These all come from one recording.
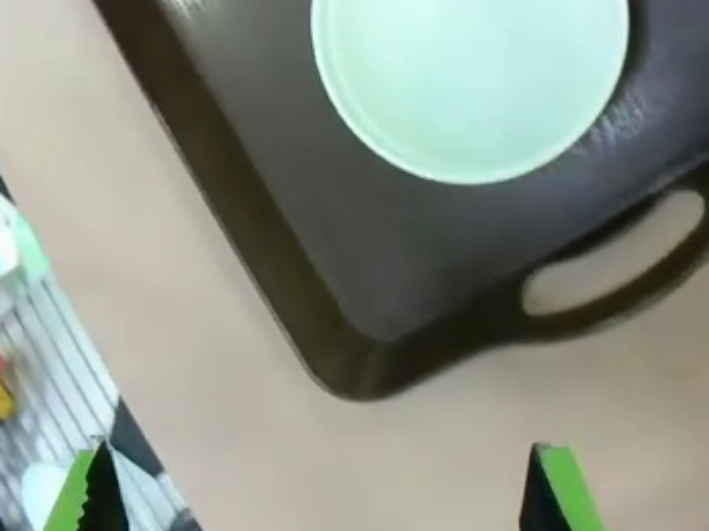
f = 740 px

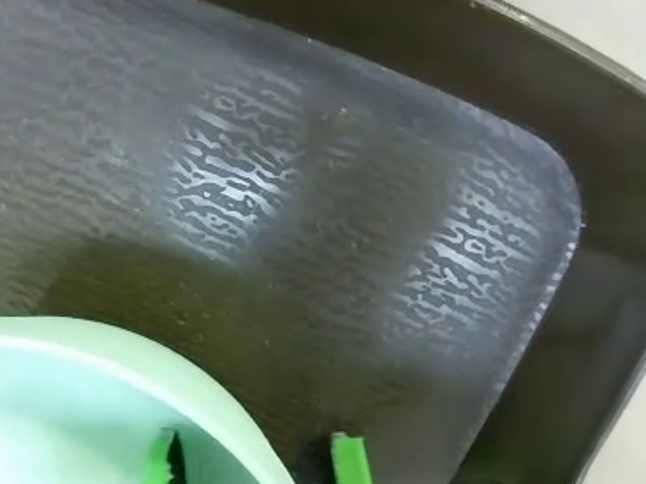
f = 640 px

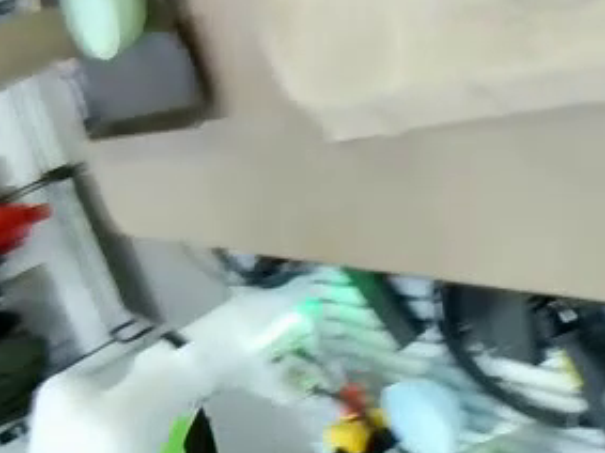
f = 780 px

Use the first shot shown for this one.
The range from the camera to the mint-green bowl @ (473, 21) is 24.4 centimeters.
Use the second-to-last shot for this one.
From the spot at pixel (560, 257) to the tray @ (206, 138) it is 8.8 centimeters.
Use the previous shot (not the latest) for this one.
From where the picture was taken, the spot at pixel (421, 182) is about 14.5 centimeters away.
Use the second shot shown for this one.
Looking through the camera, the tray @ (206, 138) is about 14.2 centimeters away.
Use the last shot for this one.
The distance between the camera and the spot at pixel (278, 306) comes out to 110.8 centimeters.
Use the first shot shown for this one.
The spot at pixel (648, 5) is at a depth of 26.4 centimeters.
